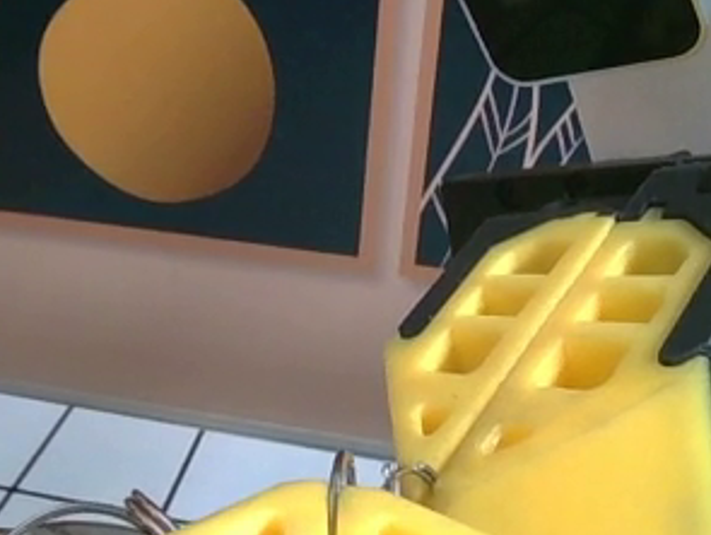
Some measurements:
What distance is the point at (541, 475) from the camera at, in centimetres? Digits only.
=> 11.6
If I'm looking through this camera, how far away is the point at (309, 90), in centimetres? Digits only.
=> 66.2
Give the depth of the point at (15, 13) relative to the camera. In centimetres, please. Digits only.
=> 66.3
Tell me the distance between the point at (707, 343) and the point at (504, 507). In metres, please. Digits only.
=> 0.032
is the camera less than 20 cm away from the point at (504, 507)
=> Yes
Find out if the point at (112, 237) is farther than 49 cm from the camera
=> Yes
